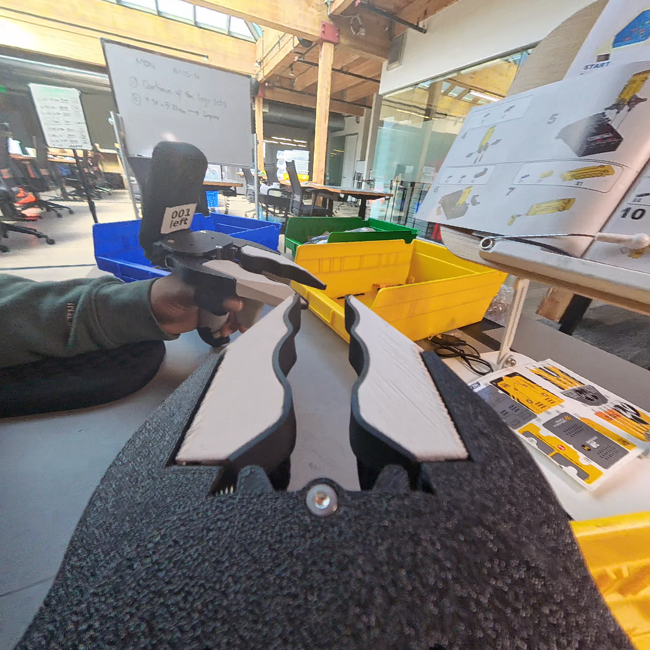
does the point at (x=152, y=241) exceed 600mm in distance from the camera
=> No
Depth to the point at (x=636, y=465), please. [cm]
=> About 24.0cm
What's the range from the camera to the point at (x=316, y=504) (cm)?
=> About 5.2cm
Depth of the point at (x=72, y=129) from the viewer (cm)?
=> About 171.4cm
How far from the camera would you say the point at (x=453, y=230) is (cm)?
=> About 29.4cm
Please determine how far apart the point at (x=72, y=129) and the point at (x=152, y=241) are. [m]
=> About 2.324m
